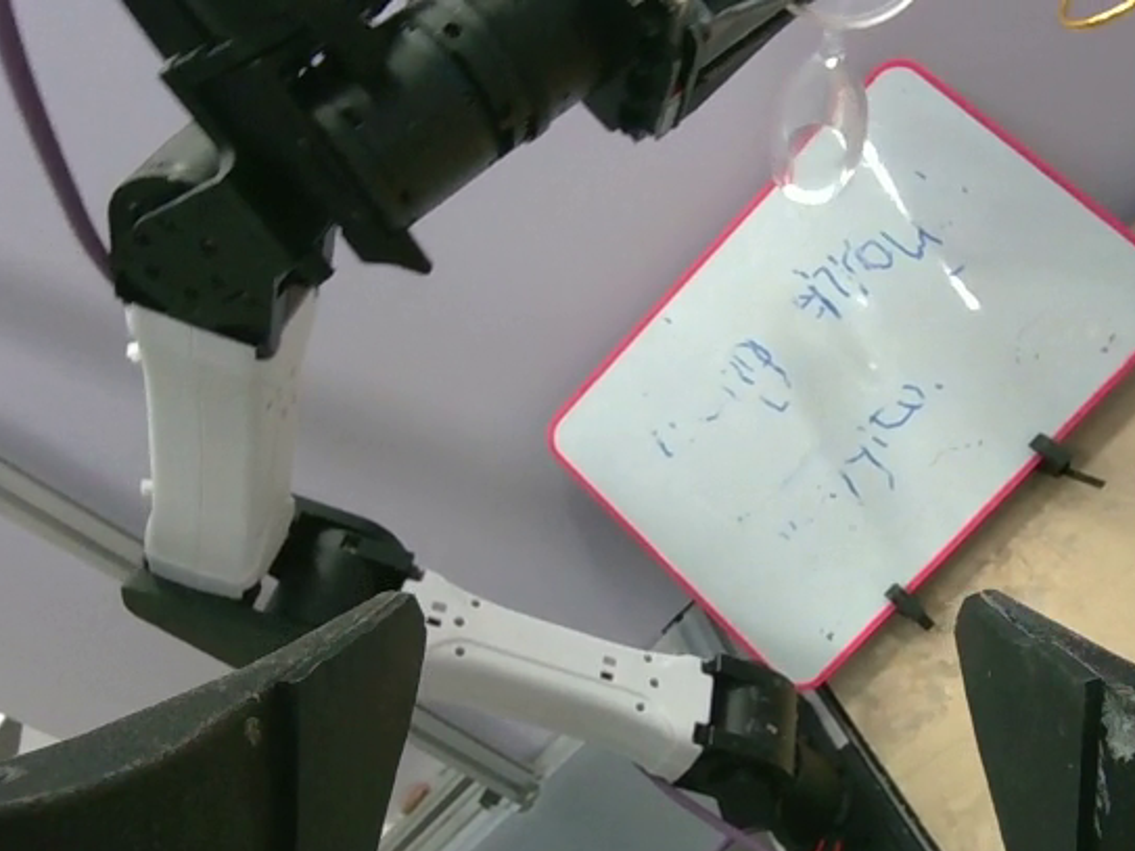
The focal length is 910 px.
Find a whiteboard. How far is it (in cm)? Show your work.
Location: (906, 325)
Opposite edges: (672, 572), (1049, 171)
Apparent size = √((1049 − 672)² + (572 − 171)²) = 550 px
Real size ≈ 41.3 cm
Distance = focal length × real size ÷ apparent size = 910 × 41.3 ÷ 550 = 68.3 cm
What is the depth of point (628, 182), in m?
0.701
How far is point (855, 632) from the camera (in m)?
0.679
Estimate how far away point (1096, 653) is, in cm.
11.1
